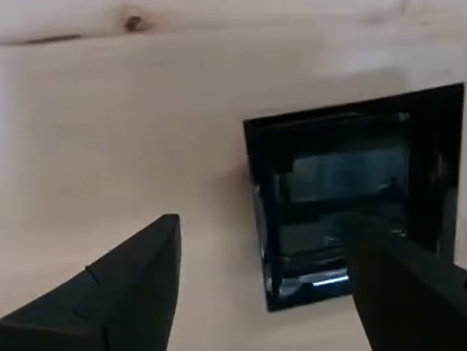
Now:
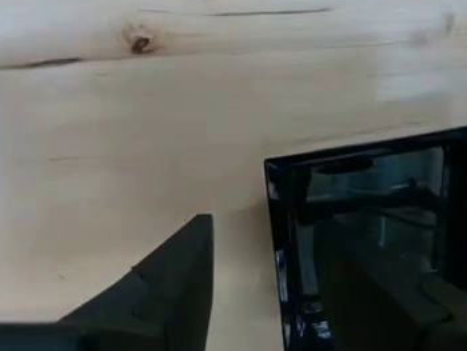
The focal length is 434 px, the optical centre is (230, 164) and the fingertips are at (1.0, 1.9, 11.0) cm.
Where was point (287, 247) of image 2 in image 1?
[268, 207]
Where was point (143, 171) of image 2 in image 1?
[136, 138]
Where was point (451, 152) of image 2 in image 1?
[406, 114]
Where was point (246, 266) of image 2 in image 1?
[230, 223]
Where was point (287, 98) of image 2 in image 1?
[261, 69]
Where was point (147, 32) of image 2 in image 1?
[139, 12]
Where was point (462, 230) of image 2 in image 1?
[423, 194]
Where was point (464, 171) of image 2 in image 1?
[420, 133]
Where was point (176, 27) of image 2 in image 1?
[165, 7]
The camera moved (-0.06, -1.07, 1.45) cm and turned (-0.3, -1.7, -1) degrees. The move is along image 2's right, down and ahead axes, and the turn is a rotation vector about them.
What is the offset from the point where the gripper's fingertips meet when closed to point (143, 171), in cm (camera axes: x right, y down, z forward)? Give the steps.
In image 1: (136, 138)
Lens distortion: small
Without the rotation = (136, 138) rotated by (0.3, 1.7, 1) degrees = (150, 134)
Parallax in y = 134 - 171 = -37 px
Pixels from centre = 134 - 164 = -30 px
Depth = (focal length * move down - pixels from centre * move ahead) / parallax = (434 * (-1.07) - (-30) * 1.45) / (-37) = (-464.38 - (-43.5)) / (-37) = -420.88 / (-37) = 11.4 cm
Right of the camera = (x - centre x) * depth / focal length = (143 - 230) * 11.4 / 434 = -2.3 cm
Down from the camera = (y - centre y) * depth / focal length = (171 - 164) * 11.4 / 434 = 0.2 cm
From the fingertips = (right, down, depth) - fingertips = (-2.3, 0.2, 11.4) - (1.0, 1.9, 11.0) = (-3.3, -1.7, 0.4) cm
Between the fingers? maybe
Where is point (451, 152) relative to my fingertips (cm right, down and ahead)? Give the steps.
In image 1: (406, 114)
Lens distortion: small
Without the rotation = (406, 114) rotated by (0.3, 1.7, 1) degrees = (422, 114)
Parallax in y = 114 - 152 = -38 px
Pixels from centre = 114 - 164 = -50 px
Depth = (focal length * move down - pixels from centre * move ahead) / parallax = (434 * (-1.07) - (-50) * 1.45) / (-38) = (-464.38 - (-72.5)) / (-38) = -391.88 / (-38) = 10.3 cm
Right of the camera = (x - centre x) * depth / focal length = (451 - 230) * 10.3 / 434 = 5.2 cm
Down from the camera = (y - centre y) * depth / focal length = (152 - 164) * 10.3 / 434 = -0.3 cm
From the fingertips = (right, down, depth) - fingertips = (5.2, -0.3, 10.3) - (1.0, 1.9, 11.0) = (4.2, -2.2, -0.7) cm
Between the fingers? no
